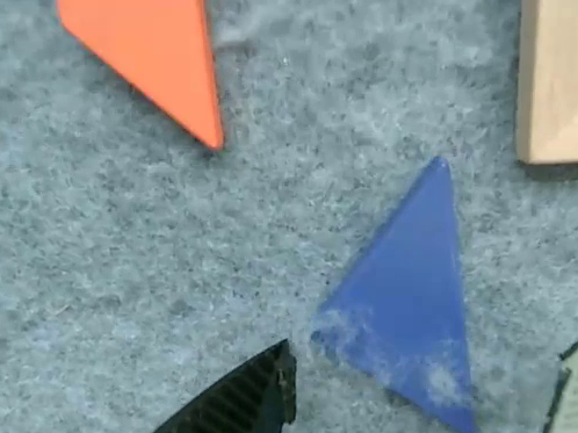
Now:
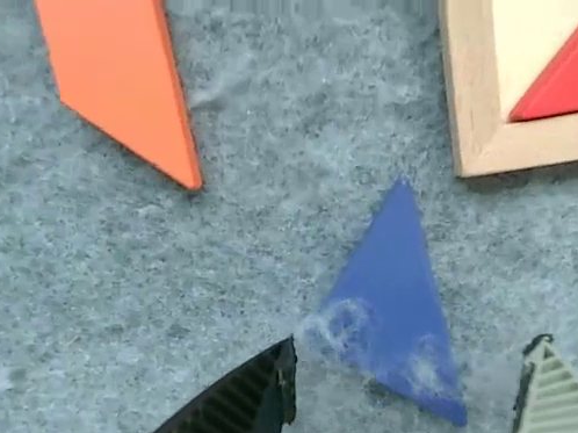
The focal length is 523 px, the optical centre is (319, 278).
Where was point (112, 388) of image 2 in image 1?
[104, 364]
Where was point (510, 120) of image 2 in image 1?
out of view
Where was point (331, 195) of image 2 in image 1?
[370, 169]
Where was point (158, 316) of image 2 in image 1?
[161, 290]
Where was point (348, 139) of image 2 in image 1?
[399, 104]
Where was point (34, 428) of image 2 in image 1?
[15, 402]
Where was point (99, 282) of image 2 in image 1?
[94, 246]
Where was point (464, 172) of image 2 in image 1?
[532, 157]
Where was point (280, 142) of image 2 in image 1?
[319, 99]
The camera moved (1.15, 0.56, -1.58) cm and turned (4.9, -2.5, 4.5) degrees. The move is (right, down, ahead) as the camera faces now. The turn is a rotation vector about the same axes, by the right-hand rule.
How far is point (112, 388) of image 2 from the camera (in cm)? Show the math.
Same point in image 1: (104, 364)
Lens distortion: small
With the camera's turn undone = (104, 364) rotated by (-4.9, 2.5, -4.5) degrees = (136, 425)
Parallax in y = 425 - 388 = 37 px
Pixels from centre = 425 - 278 = 147 px
Depth = (focal length * move down - pixels from centre * move ahead) / parallax = (523 * 0.56 - 147 * (-1.58)) / 37 = (292.88 - (-232.26)) / 37 = 525.14 / 37 = 14.2 cm
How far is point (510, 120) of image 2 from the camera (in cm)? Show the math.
Same point in image 1: out of view, so can't triangulate
Depth by eye: about 11.6 cm
